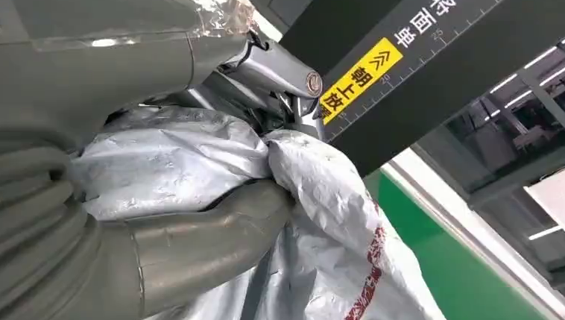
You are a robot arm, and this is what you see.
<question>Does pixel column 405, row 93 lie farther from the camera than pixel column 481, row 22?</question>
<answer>yes</answer>
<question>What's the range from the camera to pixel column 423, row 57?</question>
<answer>Pixel column 423, row 57 sits about 23 centimeters away.</answer>
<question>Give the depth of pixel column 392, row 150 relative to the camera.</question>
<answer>Looks like 28 centimeters.</answer>
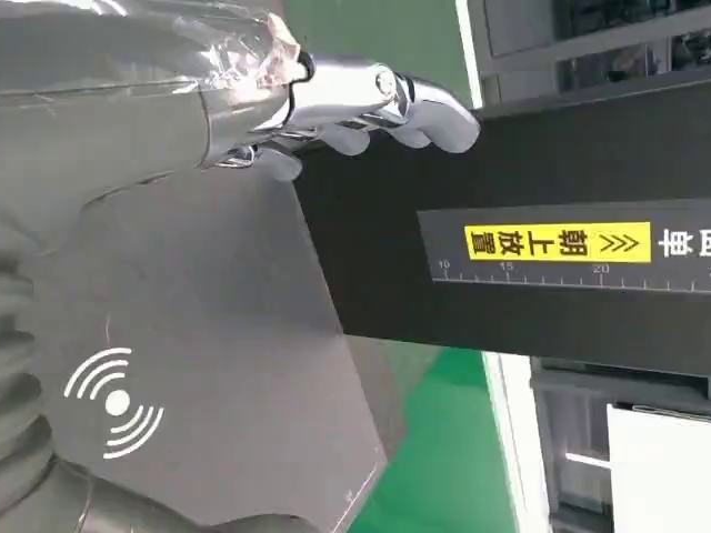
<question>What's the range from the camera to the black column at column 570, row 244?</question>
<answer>The black column at column 570, row 244 sits about 23 centimeters away.</answer>
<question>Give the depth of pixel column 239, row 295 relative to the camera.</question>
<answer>Looks like 29 centimeters.</answer>
